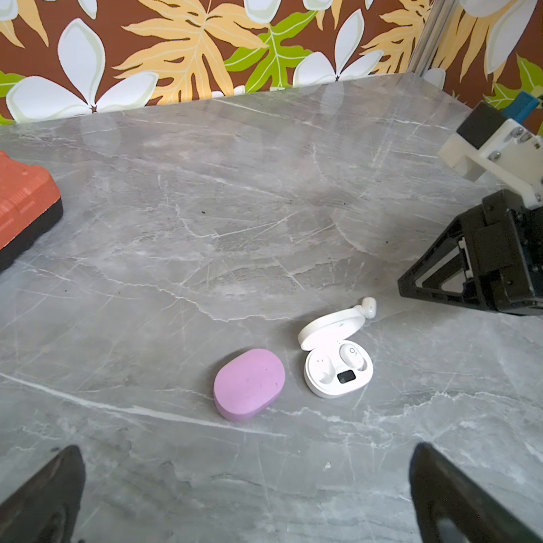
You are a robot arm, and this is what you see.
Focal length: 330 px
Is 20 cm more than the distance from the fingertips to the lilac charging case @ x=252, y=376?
yes

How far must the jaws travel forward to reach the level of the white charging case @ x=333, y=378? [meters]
0.14 m

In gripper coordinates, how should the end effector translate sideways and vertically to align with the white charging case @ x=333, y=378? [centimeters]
right 7 cm, down 10 cm

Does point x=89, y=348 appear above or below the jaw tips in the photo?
above

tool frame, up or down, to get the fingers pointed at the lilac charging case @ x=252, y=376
down

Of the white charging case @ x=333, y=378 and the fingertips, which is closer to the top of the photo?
the white charging case @ x=333, y=378

